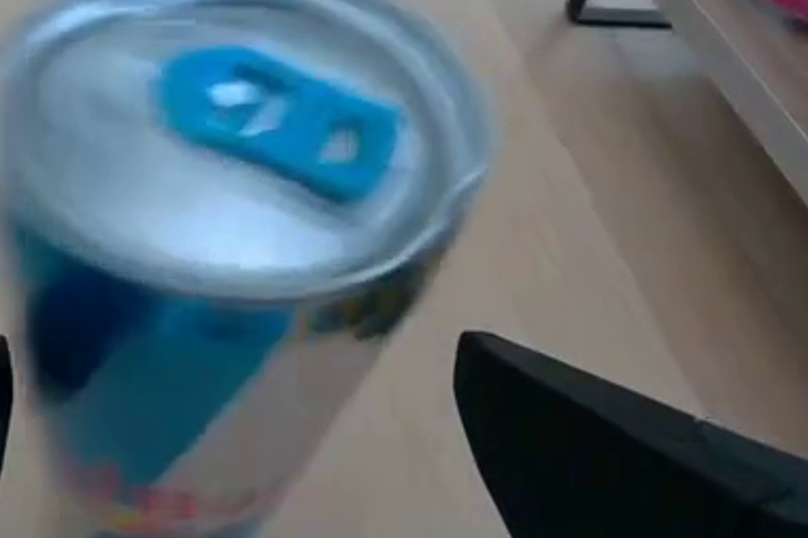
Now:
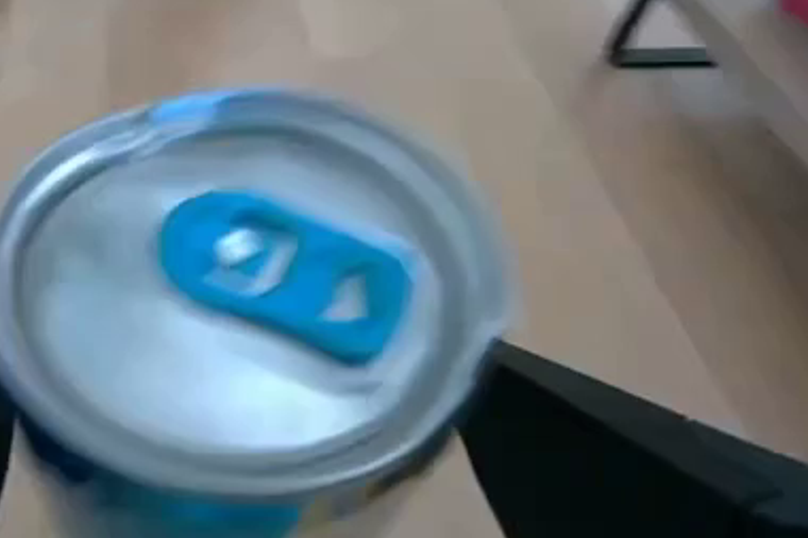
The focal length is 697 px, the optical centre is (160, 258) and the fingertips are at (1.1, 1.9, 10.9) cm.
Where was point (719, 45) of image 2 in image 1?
[673, 3]
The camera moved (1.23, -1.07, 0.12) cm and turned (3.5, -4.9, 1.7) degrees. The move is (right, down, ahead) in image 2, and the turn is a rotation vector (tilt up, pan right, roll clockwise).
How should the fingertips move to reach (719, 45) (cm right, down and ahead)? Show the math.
In image 1: (673, 3)
Lens distortion: small
Corrected for the turn = (673, 3) rotated by (-3.5, 4.9, -1.7) degrees = (751, 18)
Shift in x = 751 - 719 = 32 px
Pixels from centre = 751 - 160 = 591 px
Depth = (focal length * move right - pixels from centre * move ahead) / shift = (697 * 1.23 - 591 * 0.12) / 32 = (857.31 - 70.92) / 32 = 786.39 / 32 = 24.6 cm
Right of the camera ~ 20.0 cm
Down from the camera ~ -7.6 cm
Offset = (right, down, depth) - fingertips = (20.0, -7.6, 24.6) - (1.1, 1.9, 10.9) = (18.9, -9.5, 13.7) cm
Between the fingers? no
